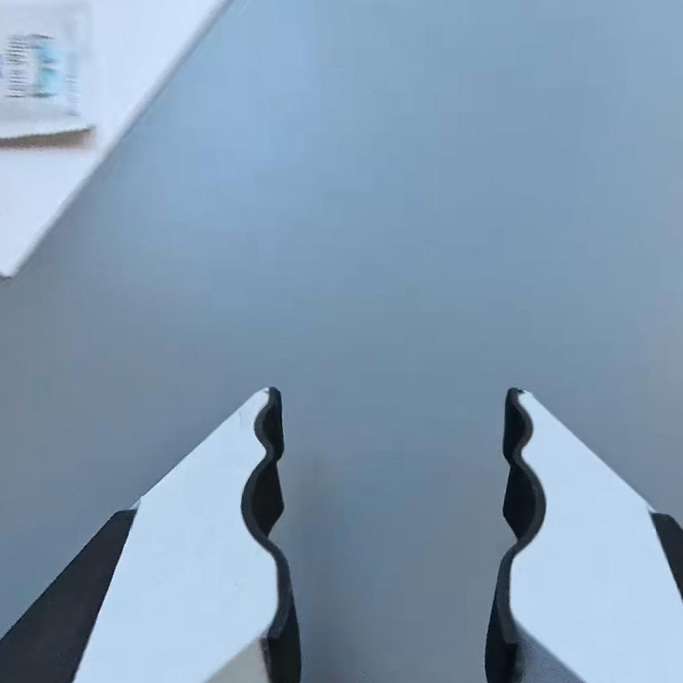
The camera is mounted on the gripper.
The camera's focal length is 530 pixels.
1. Which one is more in the foreground, pixel (265,353) or pixel (666,544)?
pixel (666,544)
2. Check whether the distance from the camera to pixel (225,559) exceeds 11 centimetres.
nope
3. Please determine how far apart pixel (587,69) and pixel (445,632) are.
20.9 centimetres
4. Pixel (445,632) — depth?
14.6 centimetres
5. Give me the range from the camera to pixel (302,103).
20.6 centimetres
6. how far away is pixel (587,69) from the camera in this shot
21.2 centimetres
